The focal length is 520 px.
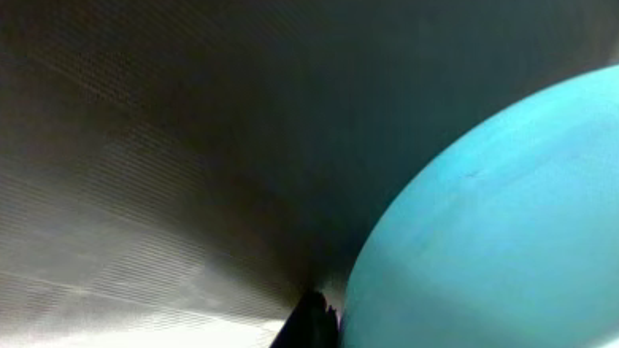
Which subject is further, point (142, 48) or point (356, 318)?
point (356, 318)

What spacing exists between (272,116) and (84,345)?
1.89 inches

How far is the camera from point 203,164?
0.07 meters

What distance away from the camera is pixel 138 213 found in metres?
0.07

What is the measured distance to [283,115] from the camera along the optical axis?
0.211ft

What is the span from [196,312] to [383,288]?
3.2 cm

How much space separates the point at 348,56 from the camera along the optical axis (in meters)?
0.06

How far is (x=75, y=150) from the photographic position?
0.185ft

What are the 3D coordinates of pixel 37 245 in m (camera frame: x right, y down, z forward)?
(-0.032, 0.008, 0.064)

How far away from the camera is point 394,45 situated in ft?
0.21

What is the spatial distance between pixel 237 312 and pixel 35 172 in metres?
0.05

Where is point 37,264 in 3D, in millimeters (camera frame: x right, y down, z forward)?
(-33, 11, 66)

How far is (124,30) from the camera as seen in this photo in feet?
0.16

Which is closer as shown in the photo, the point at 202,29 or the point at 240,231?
the point at 202,29

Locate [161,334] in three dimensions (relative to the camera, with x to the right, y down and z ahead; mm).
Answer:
(-25, 26, 89)

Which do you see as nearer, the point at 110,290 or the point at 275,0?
the point at 275,0

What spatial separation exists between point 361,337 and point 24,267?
0.04 metres

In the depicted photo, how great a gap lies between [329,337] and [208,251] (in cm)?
2.4

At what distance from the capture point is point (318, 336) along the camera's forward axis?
0.08 m

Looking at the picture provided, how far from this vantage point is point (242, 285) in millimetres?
87

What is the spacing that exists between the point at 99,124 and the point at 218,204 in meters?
0.02
